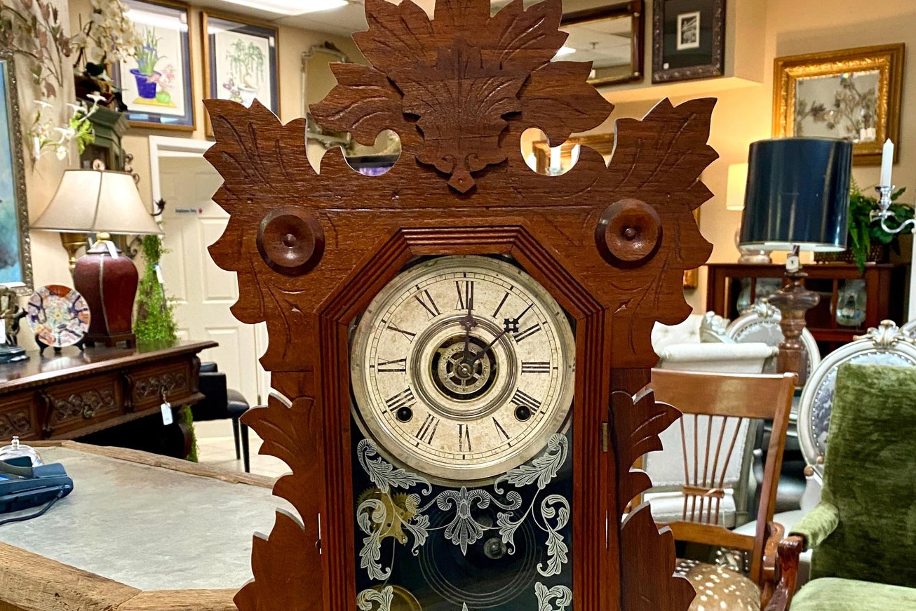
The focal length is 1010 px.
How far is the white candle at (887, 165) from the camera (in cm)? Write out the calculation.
Edges: (888, 138), (885, 186)
Real size ≈ 16.2 cm
Size in the image = √((888 − 885)² + (186 − 138)²) = 48 px
Depth = focal length × real size / size in the image = 1010 × 16.2 / 48 = 340.9 cm
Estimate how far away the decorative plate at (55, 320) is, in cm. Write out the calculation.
Edges: (58, 284), (58, 348)
Real size ≈ 25.5 cm
Size in the image = 348 − 284 = 64 px
Depth = focal length × real size / size in the image = 1010 × 25.5 / 64 = 402.4 cm
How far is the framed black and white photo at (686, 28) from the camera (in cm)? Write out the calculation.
Edges: (687, 12), (687, 49)
Real size ≈ 23.8 cm
Size in the image = 49 − 12 = 37 px
Depth = focal length × real size / size in the image = 1010 × 23.8 / 37 = 649.7 cm
